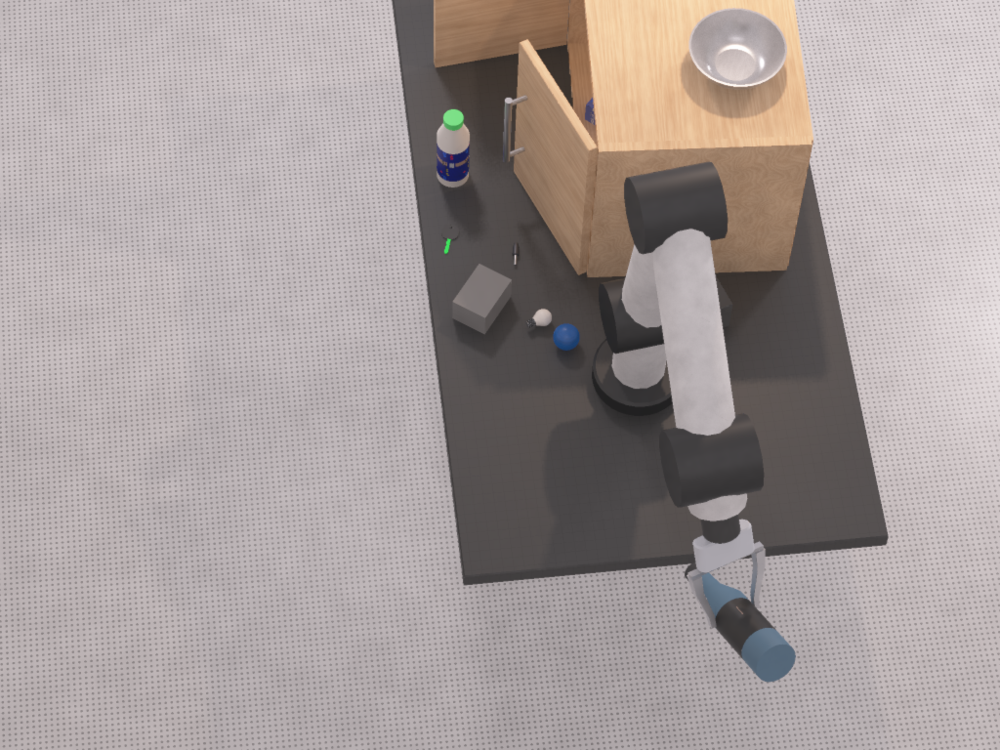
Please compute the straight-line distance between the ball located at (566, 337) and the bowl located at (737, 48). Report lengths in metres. 0.49 metres
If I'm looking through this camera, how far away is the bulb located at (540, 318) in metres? 4.16 metres
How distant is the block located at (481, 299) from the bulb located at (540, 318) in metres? 0.09 metres
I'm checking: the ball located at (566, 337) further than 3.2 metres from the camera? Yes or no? yes
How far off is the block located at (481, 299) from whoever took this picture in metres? 4.15 metres
